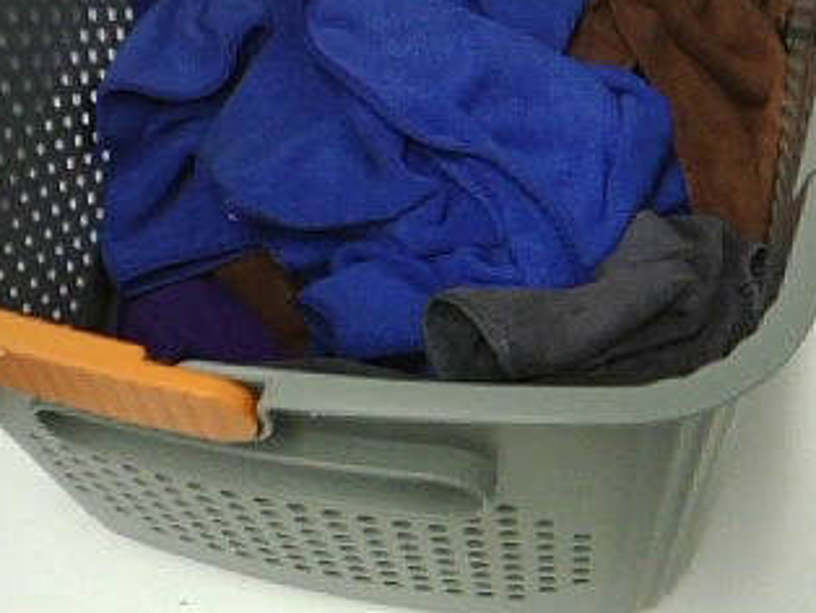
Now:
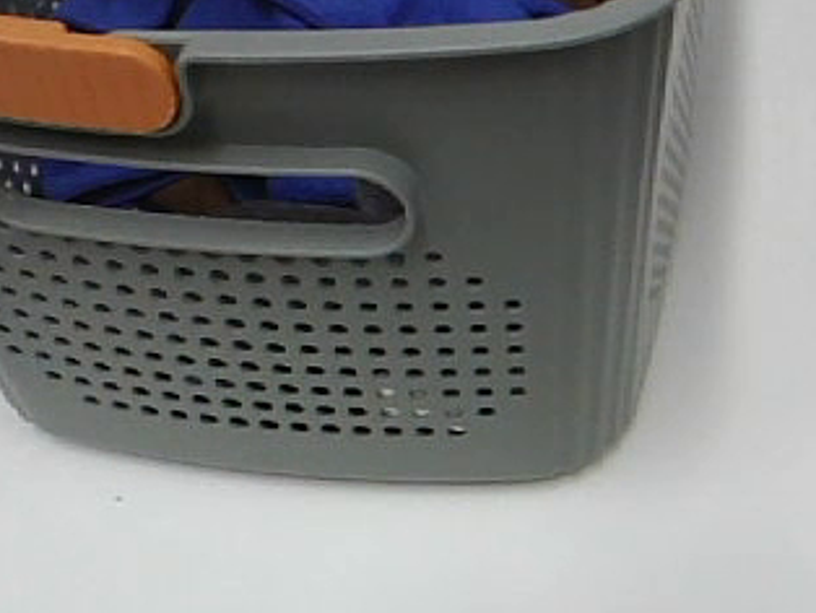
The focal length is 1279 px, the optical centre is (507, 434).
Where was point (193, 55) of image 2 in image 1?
[275, 403]
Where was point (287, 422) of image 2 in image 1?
[349, 574]
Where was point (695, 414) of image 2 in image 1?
[752, 552]
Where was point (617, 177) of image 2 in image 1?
[696, 462]
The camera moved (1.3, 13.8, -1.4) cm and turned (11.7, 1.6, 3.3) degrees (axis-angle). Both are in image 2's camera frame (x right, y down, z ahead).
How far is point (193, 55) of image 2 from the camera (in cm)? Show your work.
Match in image 1: (275, 403)
Lens distortion: small
Without the rotation = (275, 403) rotated by (-11.7, -1.6, -3.3) degrees = (240, 682)
Shift in y = 682 − 55 = 627 px
Pixels from centre = 682 − 434 = 248 px
Depth = (focal length × move down − pixels from centre × move ahead) / shift = (1279 × 13.8 − 248 × (-1.4)) / 627 = (17650.2 − (-347.2)) / 627 = 17997.4 / 627 = 28.7 cm
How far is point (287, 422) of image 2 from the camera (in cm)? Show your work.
Match in image 1: (349, 574)
Lens distortion: small
Without the rotation = (349, 574) rotated by (-11.7, -1.6, -3.3) degrees = (321, 860)
Shift in y = 860 − 422 = 438 px
Pixels from centre = 860 − 434 = 426 px
Depth = (focal length × move down − pixels from centre × move ahead) / shift = (1279 × 13.8 − 426 × (-1.4)) / 438 = (17650.2 − (-596.4)) / 438 = 18246.6 / 438 = 41.7 cm
